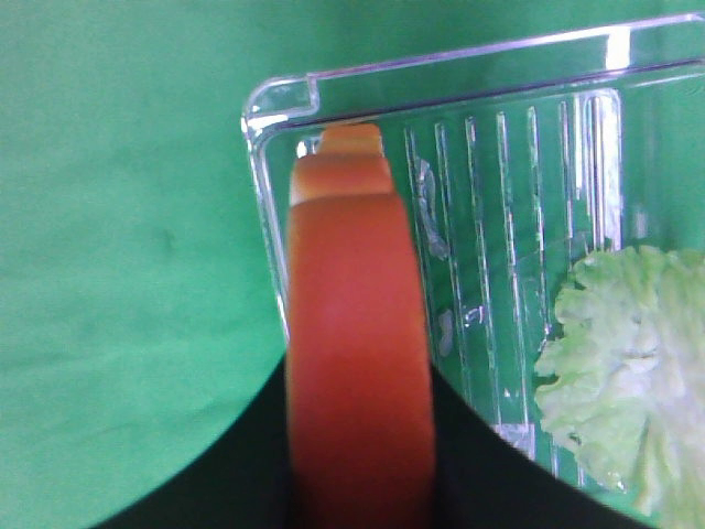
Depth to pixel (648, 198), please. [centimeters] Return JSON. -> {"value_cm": 20.5}
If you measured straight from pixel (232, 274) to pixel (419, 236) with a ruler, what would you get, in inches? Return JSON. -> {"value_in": 2.9}
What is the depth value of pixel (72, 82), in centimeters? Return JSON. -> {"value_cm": 19.2}
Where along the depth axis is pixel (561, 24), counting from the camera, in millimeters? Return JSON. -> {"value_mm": 191}
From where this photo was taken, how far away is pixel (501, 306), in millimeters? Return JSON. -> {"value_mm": 216}
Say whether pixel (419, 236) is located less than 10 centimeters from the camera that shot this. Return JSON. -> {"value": false}
